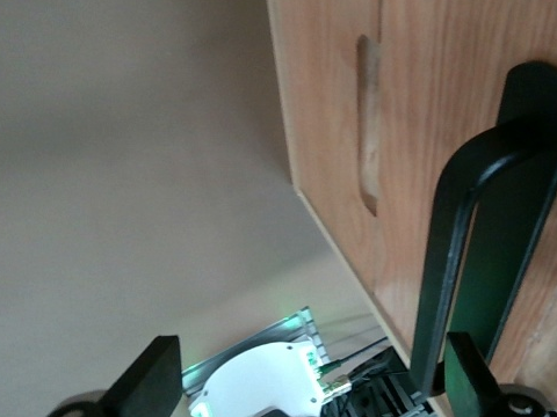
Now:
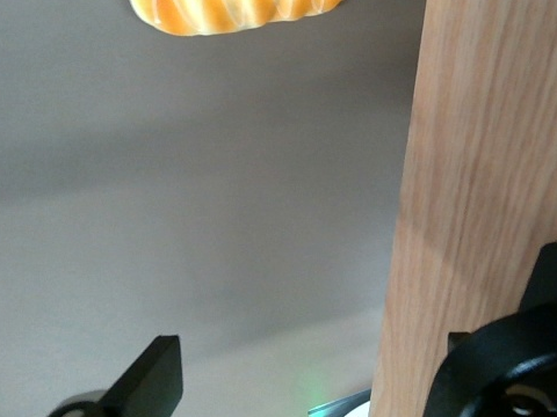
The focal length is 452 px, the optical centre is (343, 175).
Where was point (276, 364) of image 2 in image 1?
[105, 348]
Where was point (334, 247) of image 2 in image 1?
[108, 229]
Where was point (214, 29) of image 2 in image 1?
out of view
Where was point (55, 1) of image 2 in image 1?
out of view
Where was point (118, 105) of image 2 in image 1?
out of view
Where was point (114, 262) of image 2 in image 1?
out of view
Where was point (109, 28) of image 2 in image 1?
out of view
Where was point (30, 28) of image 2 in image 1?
out of view
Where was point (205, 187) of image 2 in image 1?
out of view
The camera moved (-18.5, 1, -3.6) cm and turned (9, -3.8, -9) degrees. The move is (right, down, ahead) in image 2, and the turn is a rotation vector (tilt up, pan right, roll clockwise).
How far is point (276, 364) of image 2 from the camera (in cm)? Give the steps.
In image 1: (105, 348)
Lens distortion: small
Corrected for the turn = (105, 348) rotated by (-9, 3.8, 9) degrees = (97, 387)
Parallax in x = 97 - 276 = -179 px
Pixels from centre = 97 - 343 = -246 px
Depth = (focal length * move right - pixels from centre * move ahead) / parallax = (452 * (-18.5) - (-246) * (-3.6)) / (-179) = (-8362 - 885.6) / (-179) = -9247.6 / (-179) = 51.7 cm
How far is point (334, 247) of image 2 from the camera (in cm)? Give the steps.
In image 1: (108, 229)
Lens distortion: small
Corrected for the turn = (108, 229) rotated by (-9, 3.8, 9) degrees = (129, 264)
Parallax in x = 129 - 334 = -205 px
Pixels from centre = 129 - 343 = -214 px
Depth = (focal length * move right - pixels from centre * move ahead) / parallax = (452 * (-18.5) - (-214) * (-3.6)) / (-205) = (-8362 - 770.4) / (-205) = -9132.4 / (-205) = 44.5 cm
